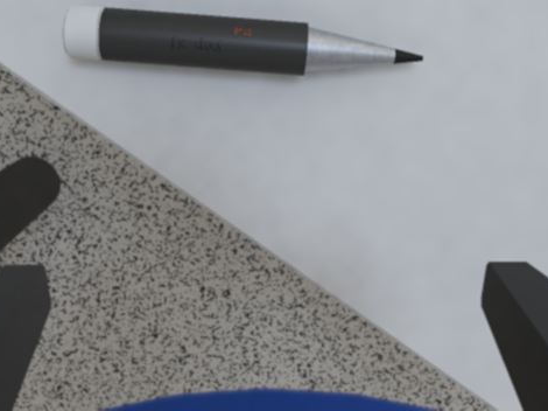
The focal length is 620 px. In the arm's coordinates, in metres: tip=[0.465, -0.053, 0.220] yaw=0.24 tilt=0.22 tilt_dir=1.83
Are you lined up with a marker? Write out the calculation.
Marker: pixel (216, 42)
Spot straight below the gripper: (265, 131)
Gap right in the image ≈ -0.017 m
Gap up in the image ≈ 0.034 m
Image right, in the arm's axes = (cos(yaw), sin(yaw)) = (cos(0.24), sin(0.24)) = (0.971, 0.238)
Image up, in the arm's axes = (-sin(yaw), cos(yaw)) = (-0.238, 0.971)
Move = gap right × image right + gap up × image up = -0.017 × (0.971, 0.238) + 0.034 × (-0.238, 0.971) = (-0.025, 0.029) m
Goal = tip + move = (0.465, -0.053) + (-0.025, 0.029) = (0.440, -0.024) m
Distance to move = √((-0.025)² + 0.029²) = 0.038 m
Lined up (within 0.02 m)? 0.038 ≥ 0.02, so no
